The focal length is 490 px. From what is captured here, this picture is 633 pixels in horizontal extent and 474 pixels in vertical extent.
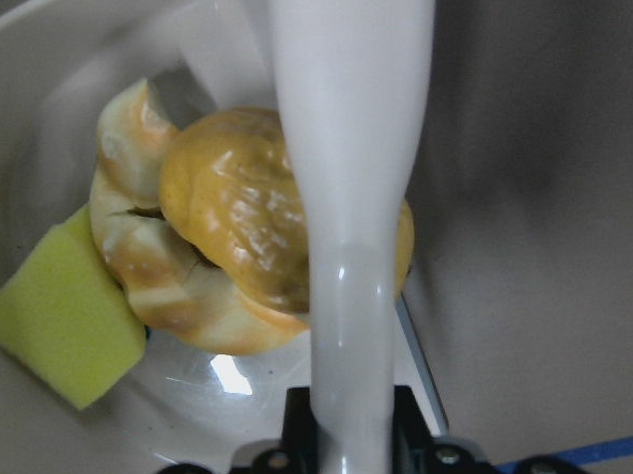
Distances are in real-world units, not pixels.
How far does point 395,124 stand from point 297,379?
5.94 inches

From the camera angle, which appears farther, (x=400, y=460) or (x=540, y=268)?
(x=540, y=268)

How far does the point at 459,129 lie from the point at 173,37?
12.0 centimetres

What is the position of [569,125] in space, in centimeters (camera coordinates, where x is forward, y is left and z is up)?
(18.4, -9.5, 4.2)

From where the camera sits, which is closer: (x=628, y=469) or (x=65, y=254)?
(x=65, y=254)

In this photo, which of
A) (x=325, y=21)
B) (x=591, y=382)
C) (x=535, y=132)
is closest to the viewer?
(x=325, y=21)

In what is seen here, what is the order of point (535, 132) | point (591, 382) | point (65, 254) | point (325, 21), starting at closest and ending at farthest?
point (325, 21) < point (65, 254) < point (535, 132) < point (591, 382)

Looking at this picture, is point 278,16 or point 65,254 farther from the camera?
point 65,254

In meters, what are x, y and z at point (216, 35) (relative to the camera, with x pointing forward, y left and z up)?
(0.197, 0.040, 0.080)

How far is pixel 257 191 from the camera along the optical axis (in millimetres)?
142

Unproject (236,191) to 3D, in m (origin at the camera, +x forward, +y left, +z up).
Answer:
(0.142, 0.023, 0.013)

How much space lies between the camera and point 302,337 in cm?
22.4

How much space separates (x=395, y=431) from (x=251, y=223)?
7.1 cm

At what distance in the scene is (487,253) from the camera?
0.670ft

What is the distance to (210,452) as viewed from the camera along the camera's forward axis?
0.836 ft

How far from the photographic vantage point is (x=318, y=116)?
0.119 metres

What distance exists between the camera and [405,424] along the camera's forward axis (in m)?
0.133

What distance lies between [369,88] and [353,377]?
0.235ft

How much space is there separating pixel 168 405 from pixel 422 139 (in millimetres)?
180

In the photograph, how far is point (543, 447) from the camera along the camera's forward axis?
0.226m

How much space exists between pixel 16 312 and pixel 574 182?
0.688ft

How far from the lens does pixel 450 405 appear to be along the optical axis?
8.97 inches

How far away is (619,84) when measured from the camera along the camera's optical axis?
6.99 inches
